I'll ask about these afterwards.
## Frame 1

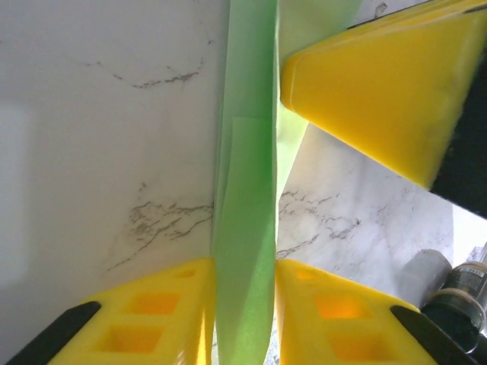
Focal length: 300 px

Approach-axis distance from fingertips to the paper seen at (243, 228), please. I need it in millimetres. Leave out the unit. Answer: 8
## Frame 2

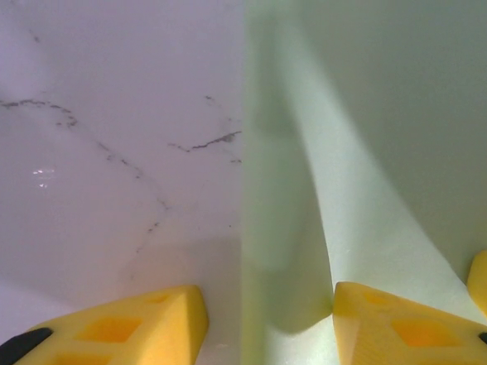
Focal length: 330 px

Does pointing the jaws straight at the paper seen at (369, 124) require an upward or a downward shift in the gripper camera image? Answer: up
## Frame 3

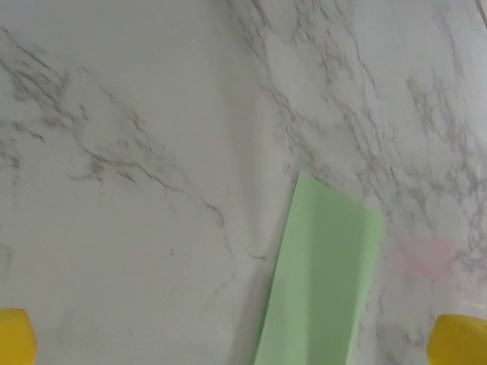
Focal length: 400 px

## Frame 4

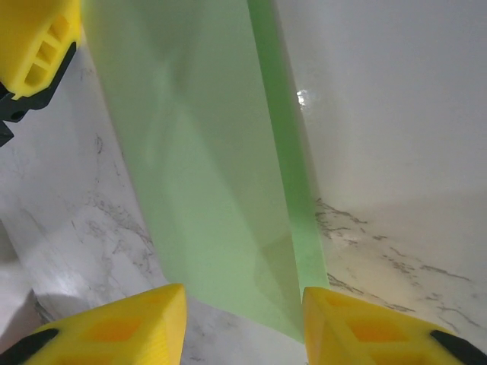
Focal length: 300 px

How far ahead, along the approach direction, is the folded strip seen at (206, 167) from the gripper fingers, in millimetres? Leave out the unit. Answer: 37
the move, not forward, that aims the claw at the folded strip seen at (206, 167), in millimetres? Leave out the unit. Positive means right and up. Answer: -15, 30
